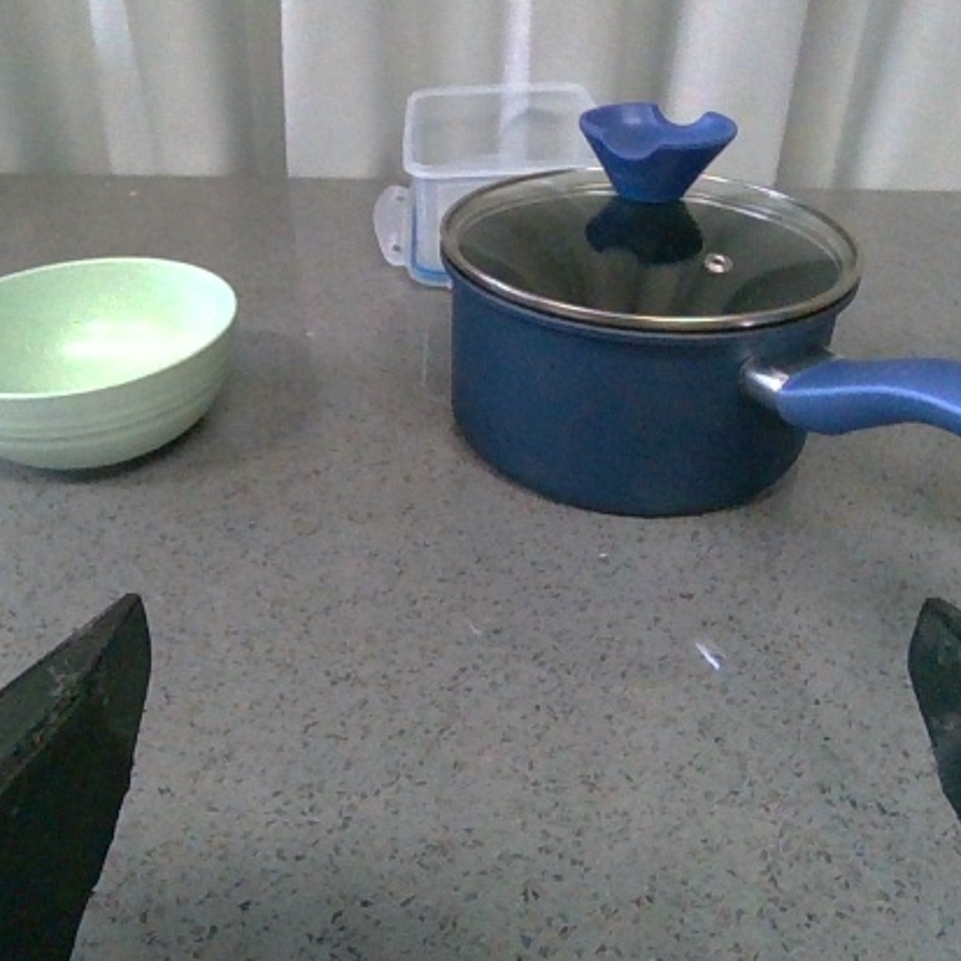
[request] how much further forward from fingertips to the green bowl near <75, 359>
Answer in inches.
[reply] Around 12.7 in.
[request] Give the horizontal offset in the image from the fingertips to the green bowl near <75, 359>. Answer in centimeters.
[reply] 18.2 cm left.
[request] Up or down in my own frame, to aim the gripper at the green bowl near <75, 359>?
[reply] Down.
